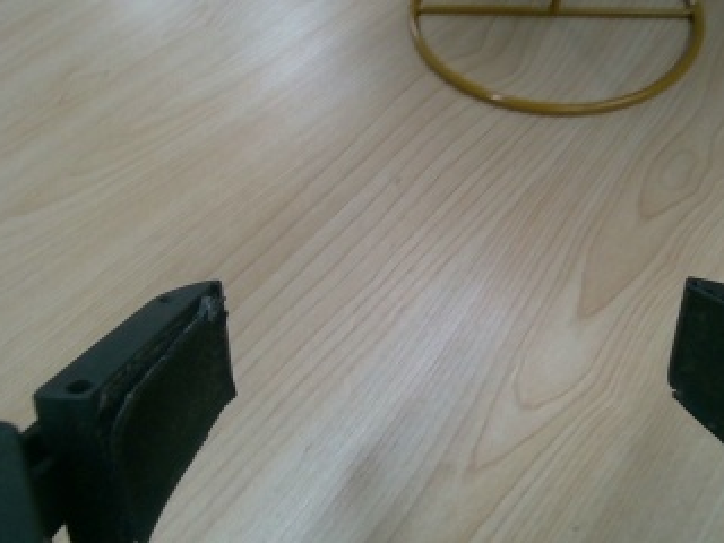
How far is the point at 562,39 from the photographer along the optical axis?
0.255 meters

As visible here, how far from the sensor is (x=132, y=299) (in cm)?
21.5

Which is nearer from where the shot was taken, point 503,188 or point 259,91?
point 503,188

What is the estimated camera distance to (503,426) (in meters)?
0.168

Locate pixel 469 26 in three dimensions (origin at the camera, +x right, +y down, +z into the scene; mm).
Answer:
(61, -138, 270)

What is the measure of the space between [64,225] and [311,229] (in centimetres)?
12.0

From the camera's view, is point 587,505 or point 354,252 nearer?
point 587,505

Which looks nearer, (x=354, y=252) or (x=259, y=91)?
(x=354, y=252)

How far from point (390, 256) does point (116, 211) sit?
135 mm

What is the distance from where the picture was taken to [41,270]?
0.752 feet

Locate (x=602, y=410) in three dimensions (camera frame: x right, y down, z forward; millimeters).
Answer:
(84, 49, 165)

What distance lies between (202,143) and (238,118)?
0.90 inches

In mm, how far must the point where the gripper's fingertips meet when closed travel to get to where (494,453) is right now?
81

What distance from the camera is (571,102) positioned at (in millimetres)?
233

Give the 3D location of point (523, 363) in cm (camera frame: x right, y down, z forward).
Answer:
(6.0, 3.4, 17.7)

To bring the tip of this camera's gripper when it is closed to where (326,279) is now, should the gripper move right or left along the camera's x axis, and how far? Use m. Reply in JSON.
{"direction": "left", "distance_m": 0.032}

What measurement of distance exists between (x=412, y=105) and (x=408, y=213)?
0.218ft

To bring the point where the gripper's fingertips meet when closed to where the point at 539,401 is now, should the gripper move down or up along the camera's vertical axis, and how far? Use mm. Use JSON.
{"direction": "down", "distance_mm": 40}

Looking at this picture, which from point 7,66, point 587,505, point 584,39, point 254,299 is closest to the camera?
point 587,505

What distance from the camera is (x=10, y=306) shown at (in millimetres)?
222

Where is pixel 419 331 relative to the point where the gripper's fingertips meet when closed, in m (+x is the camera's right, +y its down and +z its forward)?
(0.005, 0.017, 0.077)

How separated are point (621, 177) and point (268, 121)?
0.567 ft

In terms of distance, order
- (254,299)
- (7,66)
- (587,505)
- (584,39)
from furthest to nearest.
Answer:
(7,66), (584,39), (254,299), (587,505)

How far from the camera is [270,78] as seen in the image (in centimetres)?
27.1

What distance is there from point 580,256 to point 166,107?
0.736 ft

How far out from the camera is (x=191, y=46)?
0.963ft

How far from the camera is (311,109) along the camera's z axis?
255 millimetres
